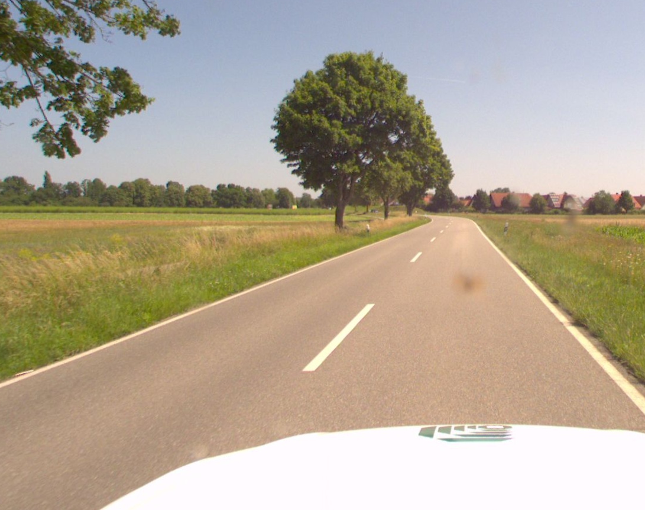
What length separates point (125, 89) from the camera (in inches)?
456

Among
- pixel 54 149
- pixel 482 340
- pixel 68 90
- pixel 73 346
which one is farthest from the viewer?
pixel 54 149

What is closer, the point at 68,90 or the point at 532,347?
the point at 532,347

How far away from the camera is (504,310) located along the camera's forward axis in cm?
841

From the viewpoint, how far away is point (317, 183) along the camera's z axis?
3482 cm

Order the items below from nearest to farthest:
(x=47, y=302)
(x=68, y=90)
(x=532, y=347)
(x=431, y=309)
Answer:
(x=532, y=347) < (x=431, y=309) < (x=47, y=302) < (x=68, y=90)

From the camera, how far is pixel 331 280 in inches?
531

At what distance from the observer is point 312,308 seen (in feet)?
31.6

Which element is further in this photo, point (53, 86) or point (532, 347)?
point (53, 86)

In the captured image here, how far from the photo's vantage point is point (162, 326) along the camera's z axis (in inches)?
351

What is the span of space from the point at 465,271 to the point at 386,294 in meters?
4.20

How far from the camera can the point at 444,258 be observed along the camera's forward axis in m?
18.1

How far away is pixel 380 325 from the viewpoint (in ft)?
25.7

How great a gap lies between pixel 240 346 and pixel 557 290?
5.18 metres

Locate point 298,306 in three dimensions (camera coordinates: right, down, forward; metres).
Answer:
(-0.29, 0.82, 9.86)

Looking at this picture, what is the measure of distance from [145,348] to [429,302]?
4.27 metres

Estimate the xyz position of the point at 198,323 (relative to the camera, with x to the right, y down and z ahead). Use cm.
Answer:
(-164, 95, 899)

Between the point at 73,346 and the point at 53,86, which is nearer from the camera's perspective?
the point at 73,346

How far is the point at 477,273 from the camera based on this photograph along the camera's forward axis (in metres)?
13.7

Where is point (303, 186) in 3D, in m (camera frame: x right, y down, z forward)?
(-0.97, -4.71, 40.79)

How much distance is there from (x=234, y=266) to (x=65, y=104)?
18.1 ft

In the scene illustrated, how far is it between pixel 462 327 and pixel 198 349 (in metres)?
3.16

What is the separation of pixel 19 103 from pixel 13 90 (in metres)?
0.26
